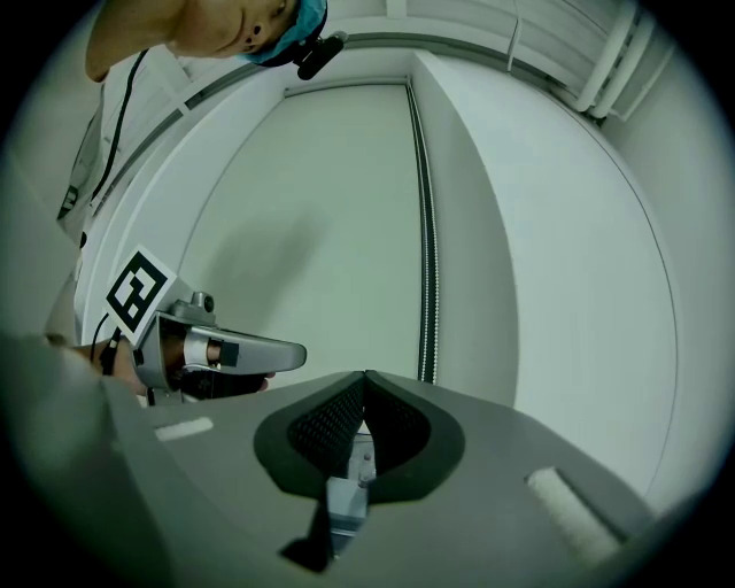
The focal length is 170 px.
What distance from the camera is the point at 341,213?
41.2 centimetres

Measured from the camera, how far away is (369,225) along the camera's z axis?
39.9 centimetres

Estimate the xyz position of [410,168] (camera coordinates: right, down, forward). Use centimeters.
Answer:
(12.1, -35.3, 43.8)

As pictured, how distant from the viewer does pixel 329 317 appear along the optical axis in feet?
1.163

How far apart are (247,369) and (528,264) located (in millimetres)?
267

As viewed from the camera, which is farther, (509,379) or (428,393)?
(509,379)

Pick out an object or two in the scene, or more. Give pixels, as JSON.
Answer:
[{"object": "beaded chain", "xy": [427, 229]}]

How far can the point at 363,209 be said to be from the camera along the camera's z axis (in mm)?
411

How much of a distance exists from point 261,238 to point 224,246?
135 millimetres

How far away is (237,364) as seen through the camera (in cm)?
11.7

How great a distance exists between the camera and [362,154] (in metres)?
0.462

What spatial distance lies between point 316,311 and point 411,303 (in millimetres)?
201

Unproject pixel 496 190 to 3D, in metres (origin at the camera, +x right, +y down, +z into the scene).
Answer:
(0.144, -0.112, 0.154)

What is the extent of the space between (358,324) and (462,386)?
21.6 cm

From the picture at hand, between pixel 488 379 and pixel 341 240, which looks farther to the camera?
pixel 341 240

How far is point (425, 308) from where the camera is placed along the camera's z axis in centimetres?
34.6

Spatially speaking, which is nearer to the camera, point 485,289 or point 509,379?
point 509,379

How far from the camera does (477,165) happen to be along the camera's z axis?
0.187m
